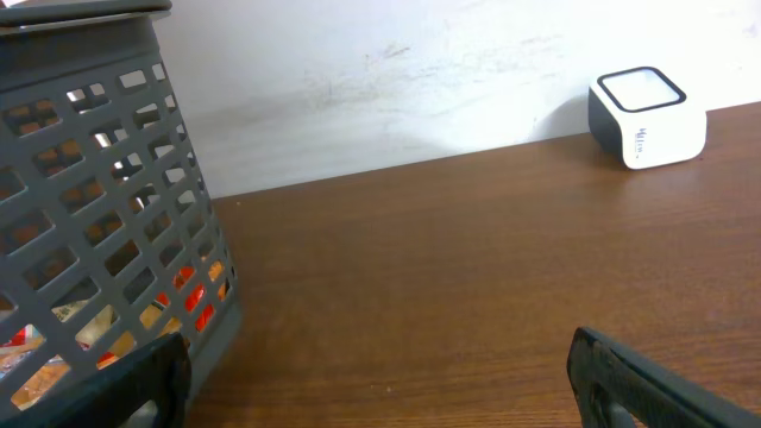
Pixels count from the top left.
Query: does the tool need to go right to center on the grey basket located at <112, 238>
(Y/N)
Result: N
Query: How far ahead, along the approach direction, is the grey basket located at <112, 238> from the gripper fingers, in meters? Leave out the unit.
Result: 0.145
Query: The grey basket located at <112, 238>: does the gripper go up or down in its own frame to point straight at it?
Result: down
